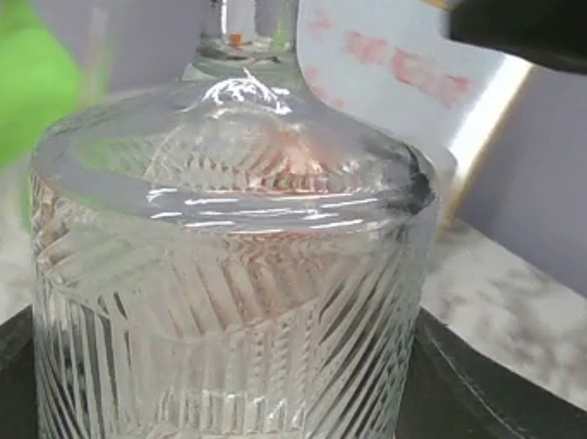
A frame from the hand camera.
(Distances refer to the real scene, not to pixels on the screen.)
pixel (323, 2) → pixel (280, 143) length:
73.7 cm
pixel (153, 240) compared to pixel (129, 36), nearer:
pixel (153, 240)
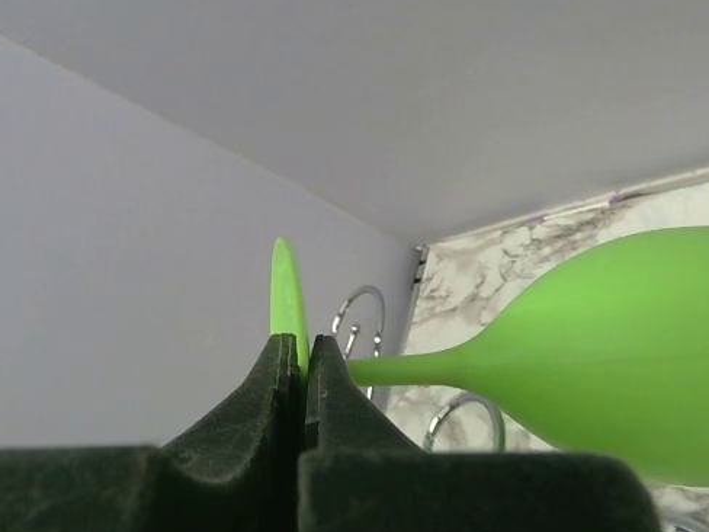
pixel (26, 66) → pixel (18, 140) length:
9.0 cm
pixel (568, 493) compared to pixel (384, 79), nearer:
pixel (568, 493)
